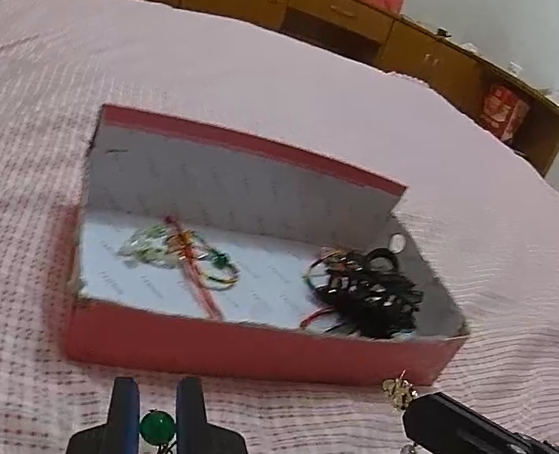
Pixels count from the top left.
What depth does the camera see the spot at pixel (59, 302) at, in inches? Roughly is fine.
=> 9 inches.
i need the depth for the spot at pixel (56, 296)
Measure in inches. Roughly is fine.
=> 10 inches.
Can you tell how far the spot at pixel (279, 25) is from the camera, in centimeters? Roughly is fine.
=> 212 centimeters.
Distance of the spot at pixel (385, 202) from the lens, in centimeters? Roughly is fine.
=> 41 centimeters.
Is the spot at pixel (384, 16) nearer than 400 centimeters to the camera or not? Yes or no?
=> Yes.
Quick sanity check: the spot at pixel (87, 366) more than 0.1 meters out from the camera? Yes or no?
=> Yes.
